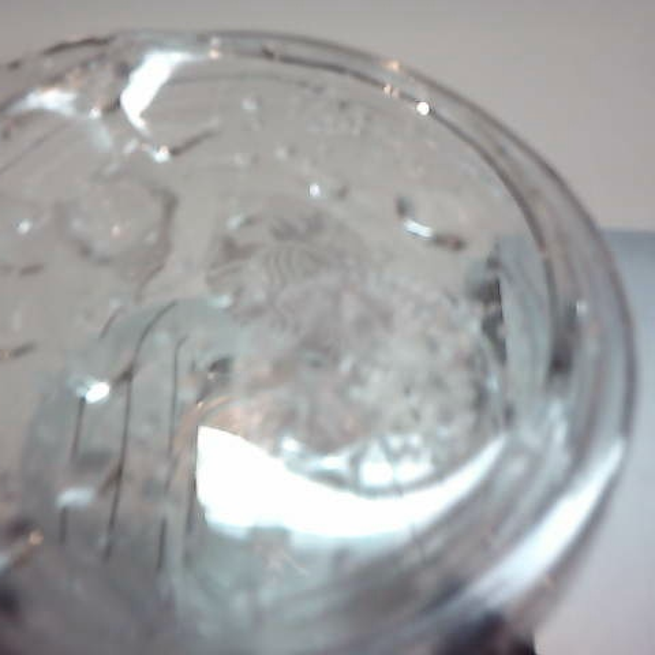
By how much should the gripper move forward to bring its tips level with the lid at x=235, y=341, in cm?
10.2 cm
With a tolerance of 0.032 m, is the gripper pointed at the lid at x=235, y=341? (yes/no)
yes
